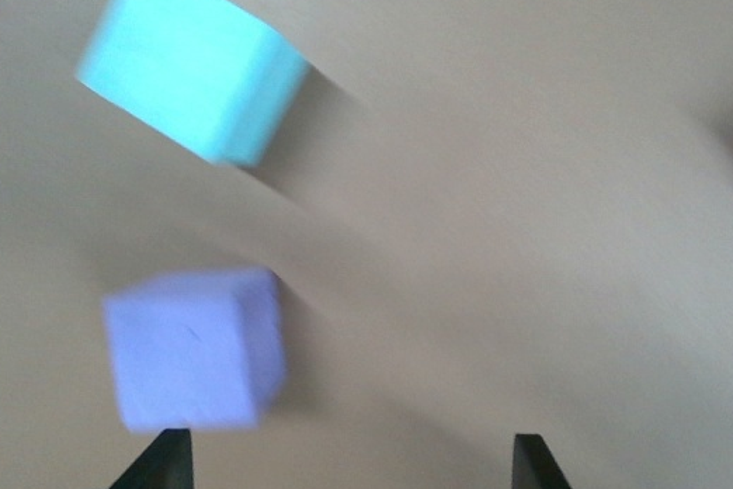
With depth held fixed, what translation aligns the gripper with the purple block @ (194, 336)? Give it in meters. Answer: Translate 0.072 m left and 0.022 m up.
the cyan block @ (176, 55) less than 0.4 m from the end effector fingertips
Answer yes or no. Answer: Yes
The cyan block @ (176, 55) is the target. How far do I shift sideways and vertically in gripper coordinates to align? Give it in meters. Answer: The alignment correction needed for the cyan block @ (176, 55) in the tool frame is 0.072 m left and 0.135 m up.
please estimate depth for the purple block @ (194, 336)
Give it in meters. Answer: The purple block @ (194, 336) sits about 0.231 m away.
